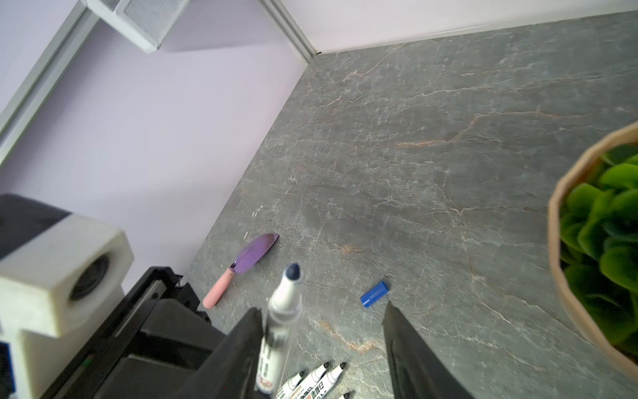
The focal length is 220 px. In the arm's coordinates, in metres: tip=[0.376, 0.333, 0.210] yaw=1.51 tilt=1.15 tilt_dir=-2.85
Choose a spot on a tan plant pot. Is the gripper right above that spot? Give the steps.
Tan plant pot: pixel (581, 168)
Spot straight below the gripper: (320, 320)
Gap right in the image ≈ 0.118 m
Gap up in the image ≈ 0.063 m
Image right, in the arm's axes = (cos(yaw), sin(yaw)) = (cos(1.51), sin(1.51)) = (0.061, 0.998)
Image up, in the arm's axes = (-sin(yaw), cos(yaw)) = (-0.998, 0.061)
Move = gap right * image right + gap up * image up = 0.118 * (0.061, 0.998) + 0.063 * (-0.998, 0.061) = (-0.056, 0.122) m
New position = tip + move = (0.376, 0.333) + (-0.056, 0.122) = (0.320, 0.455) m
Distance to move = sqrt((-0.056)^2 + 0.122^2) = 0.134 m
Lined up (within 0.02 m)? 0.134 >= 0.02, so no
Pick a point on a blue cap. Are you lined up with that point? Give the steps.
Blue cap: pixel (371, 297)
Spot straight below the gripper: (320, 320)
Gap right in the image ≈ -0.063 m, ignoring height (the point only appears right of the landing spot because of the viewpoint)
Gap up in the image ≈ 0.035 m
Image right, in the arm's axes = (cos(yaw), sin(yaw)) = (cos(1.51), sin(1.51)) = (0.061, 0.998)
Image up, in the arm's axes = (-sin(yaw), cos(yaw)) = (-0.998, 0.061)
Move = gap right * image right + gap up * image up = -0.063 * (0.061, 0.998) + 0.035 * (-0.998, 0.061) = (-0.039, -0.061) m
New position = tip + move = (0.376, 0.333) + (-0.039, -0.061) = (0.337, 0.272) m
Distance to move = sqrt((-0.039)^2 + (-0.061)^2) = 0.072 m
Lined up (within 0.02 m)? 0.072 >= 0.02, so no
